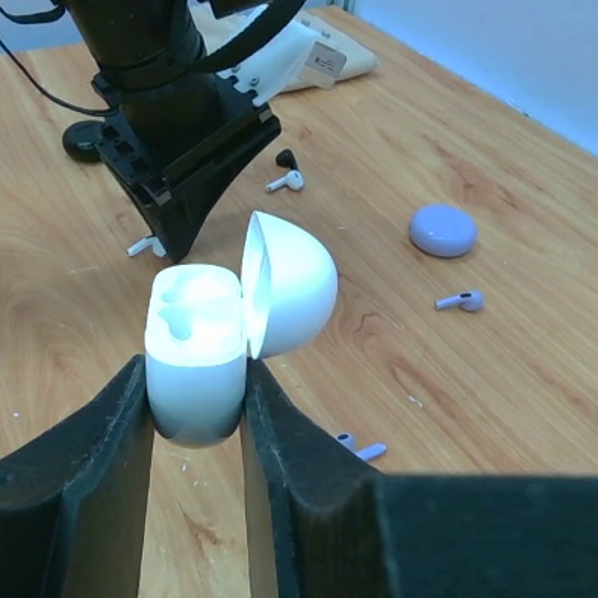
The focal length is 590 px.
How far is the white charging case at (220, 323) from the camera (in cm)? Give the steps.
Actual size ~ 4.7 cm
Opposite edges: (150, 404), (303, 230)
Apparent size = sqrt((303 - 150)**2 + (404 - 230)**2) = 232 px
Distance = focal length * actual size / apparent size = 590 * 4.7 / 232 = 12.0 cm
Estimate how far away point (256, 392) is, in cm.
11.6
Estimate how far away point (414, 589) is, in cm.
3.1
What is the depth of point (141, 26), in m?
0.28
